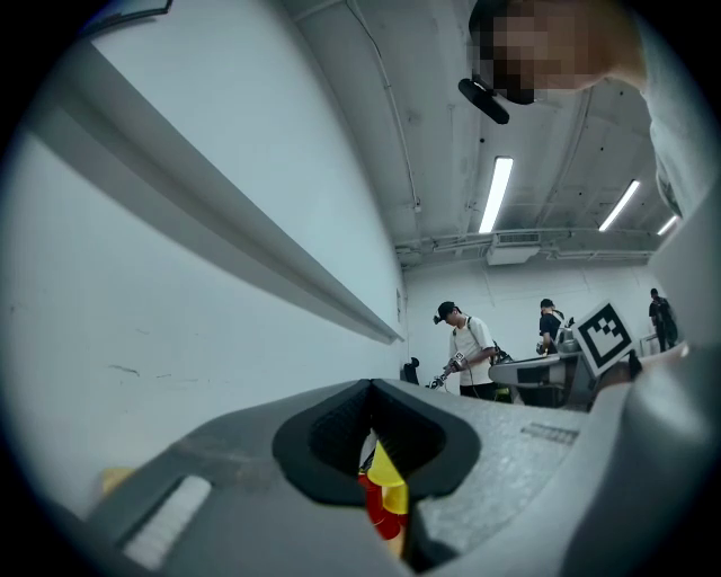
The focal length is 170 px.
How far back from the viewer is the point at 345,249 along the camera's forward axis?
972mm

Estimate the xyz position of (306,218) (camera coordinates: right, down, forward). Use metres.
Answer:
(-0.240, -0.311, 0.640)

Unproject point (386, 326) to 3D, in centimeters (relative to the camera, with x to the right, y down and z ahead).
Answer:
(23.8, 36.5, 187.8)

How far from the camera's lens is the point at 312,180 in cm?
69.3

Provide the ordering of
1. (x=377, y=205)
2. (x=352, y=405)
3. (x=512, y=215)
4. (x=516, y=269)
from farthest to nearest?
(x=516, y=269) → (x=512, y=215) → (x=377, y=205) → (x=352, y=405)

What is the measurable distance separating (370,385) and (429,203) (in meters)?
2.772

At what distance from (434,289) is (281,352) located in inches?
125.96

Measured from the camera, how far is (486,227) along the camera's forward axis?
2.021 meters

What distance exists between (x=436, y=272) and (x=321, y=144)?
3184mm

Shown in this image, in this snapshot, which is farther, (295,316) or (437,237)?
(437,237)

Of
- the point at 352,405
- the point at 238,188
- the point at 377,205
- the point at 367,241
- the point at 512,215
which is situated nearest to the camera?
the point at 352,405

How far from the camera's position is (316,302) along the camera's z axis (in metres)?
0.925

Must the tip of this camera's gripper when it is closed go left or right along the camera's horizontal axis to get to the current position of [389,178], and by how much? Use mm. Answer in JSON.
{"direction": "right", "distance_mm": 276}

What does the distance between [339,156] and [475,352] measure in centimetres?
193.5

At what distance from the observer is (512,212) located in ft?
7.478

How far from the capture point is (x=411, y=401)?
0.076m

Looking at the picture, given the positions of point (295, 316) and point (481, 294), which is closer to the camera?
point (295, 316)

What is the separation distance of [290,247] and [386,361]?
2075 mm

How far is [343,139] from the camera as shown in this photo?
43.66 inches

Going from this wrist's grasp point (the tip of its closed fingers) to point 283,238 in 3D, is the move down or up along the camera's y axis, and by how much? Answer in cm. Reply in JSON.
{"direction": "up", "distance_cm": 24.8}

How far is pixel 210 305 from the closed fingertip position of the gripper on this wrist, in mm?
553

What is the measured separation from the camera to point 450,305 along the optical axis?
60.17 inches

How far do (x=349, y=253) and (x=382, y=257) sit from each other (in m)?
0.968

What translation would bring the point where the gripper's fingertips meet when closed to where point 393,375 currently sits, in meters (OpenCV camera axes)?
(0.426, 1.226, 2.368)

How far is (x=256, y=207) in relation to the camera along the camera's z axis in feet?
1.355

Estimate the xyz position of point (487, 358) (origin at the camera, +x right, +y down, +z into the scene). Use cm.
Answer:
(108.0, 58.0, 127.1)
